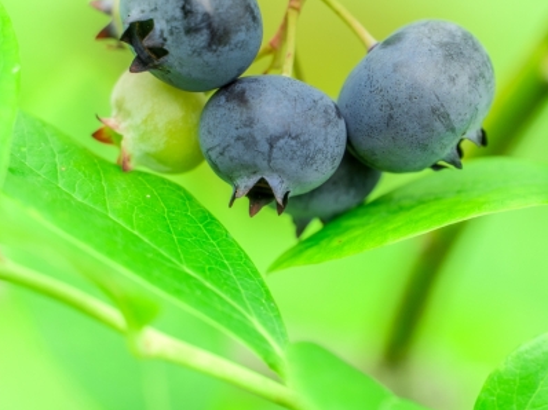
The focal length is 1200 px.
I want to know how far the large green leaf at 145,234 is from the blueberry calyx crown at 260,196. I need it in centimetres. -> Straight line: 1.4 cm.
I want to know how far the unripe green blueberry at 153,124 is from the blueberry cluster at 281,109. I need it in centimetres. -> Straight line: 1.4 cm.
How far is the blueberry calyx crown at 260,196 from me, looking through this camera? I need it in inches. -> Approximately 4.4 in.
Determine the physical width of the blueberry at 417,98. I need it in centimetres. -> 1.5 cm
